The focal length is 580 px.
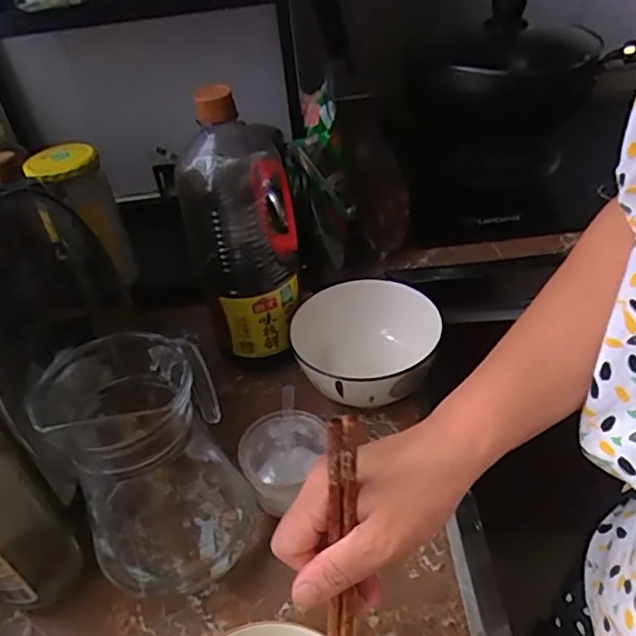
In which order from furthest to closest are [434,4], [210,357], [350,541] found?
1. [434,4]
2. [210,357]
3. [350,541]

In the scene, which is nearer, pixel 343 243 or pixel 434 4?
pixel 343 243

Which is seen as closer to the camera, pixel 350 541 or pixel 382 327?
pixel 350 541

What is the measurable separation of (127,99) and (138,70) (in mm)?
57

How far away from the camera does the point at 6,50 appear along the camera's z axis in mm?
642

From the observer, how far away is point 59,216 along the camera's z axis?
1.813 feet

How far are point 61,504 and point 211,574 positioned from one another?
170mm

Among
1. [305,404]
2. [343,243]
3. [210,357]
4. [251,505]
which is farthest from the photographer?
[343,243]

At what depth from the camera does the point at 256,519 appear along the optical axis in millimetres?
506

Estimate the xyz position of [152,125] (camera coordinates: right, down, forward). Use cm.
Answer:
(-23.7, -27.3, 84.5)

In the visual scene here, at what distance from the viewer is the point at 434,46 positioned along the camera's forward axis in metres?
1.062

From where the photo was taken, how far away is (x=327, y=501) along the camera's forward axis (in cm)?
29.3

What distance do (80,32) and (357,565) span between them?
0.601m

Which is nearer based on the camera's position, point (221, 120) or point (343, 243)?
point (221, 120)

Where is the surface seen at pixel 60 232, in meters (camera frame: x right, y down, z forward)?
(-0.250, -0.082, 0.568)

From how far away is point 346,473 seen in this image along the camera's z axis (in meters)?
0.283

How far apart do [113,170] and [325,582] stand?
0.767 metres

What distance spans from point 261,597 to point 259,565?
0.027 meters

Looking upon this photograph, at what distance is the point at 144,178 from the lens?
93.3cm

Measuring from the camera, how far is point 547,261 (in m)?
0.796

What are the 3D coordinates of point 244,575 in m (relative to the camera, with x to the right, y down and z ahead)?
(-0.061, 0.216, 0.476)

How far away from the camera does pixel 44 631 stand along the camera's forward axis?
457mm

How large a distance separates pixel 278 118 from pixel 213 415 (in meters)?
0.628
